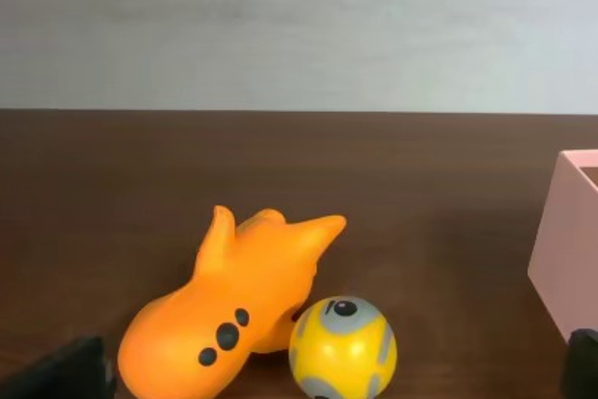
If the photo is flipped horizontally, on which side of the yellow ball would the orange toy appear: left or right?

Right.

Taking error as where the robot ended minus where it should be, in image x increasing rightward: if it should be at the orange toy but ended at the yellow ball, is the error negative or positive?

Positive.

